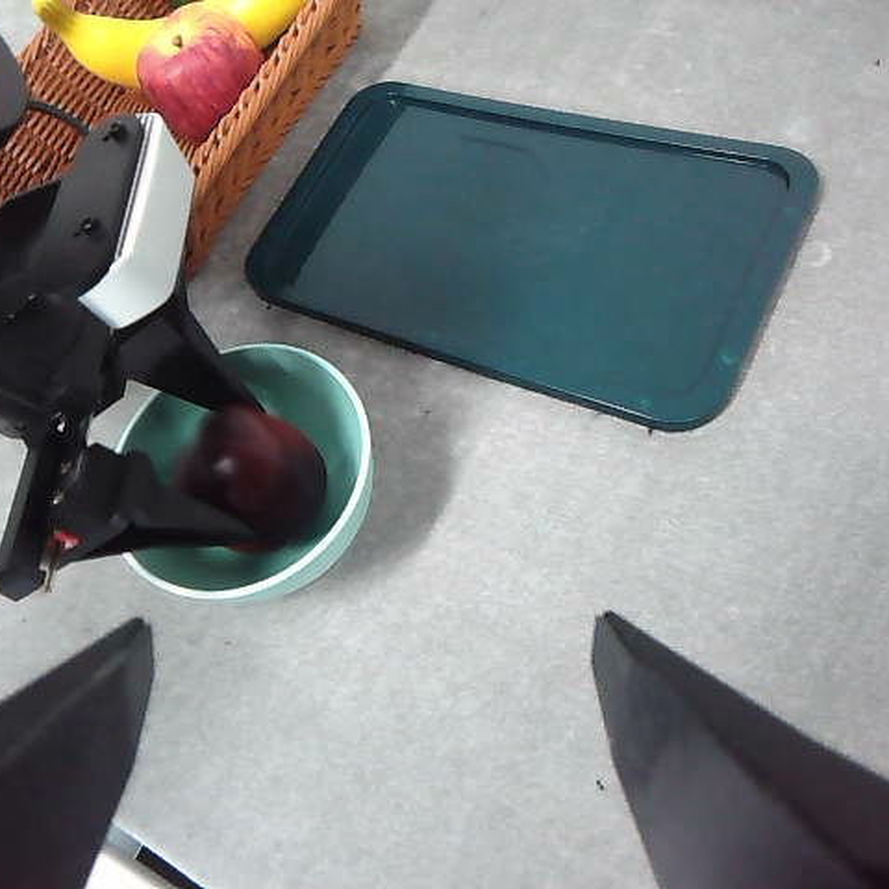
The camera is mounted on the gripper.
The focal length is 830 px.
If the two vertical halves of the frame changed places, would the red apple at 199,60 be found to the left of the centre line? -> no
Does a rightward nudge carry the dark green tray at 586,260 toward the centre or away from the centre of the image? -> away from the centre
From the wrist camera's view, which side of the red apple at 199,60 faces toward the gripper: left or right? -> right
